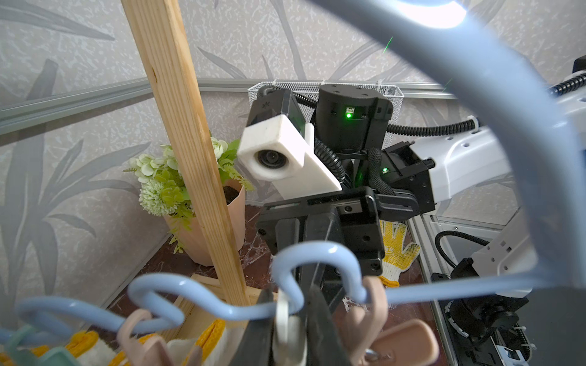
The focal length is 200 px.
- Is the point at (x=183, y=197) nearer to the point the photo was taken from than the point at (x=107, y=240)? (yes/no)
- yes
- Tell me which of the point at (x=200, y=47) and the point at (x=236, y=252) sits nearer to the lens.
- the point at (x=236, y=252)
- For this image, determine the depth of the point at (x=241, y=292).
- 0.394 meters
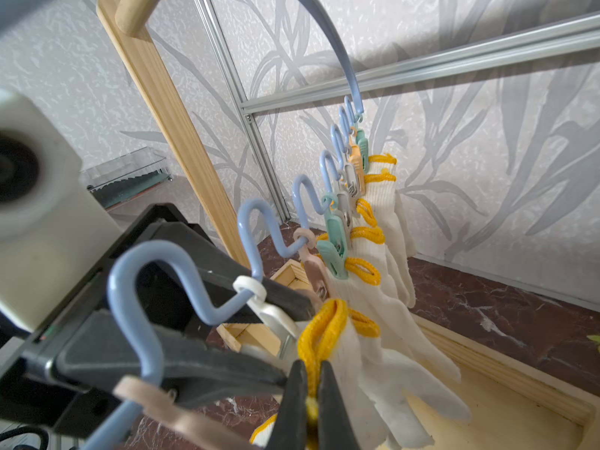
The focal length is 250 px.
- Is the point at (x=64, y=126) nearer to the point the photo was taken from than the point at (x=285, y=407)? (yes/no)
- no
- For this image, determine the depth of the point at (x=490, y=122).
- 0.400 meters
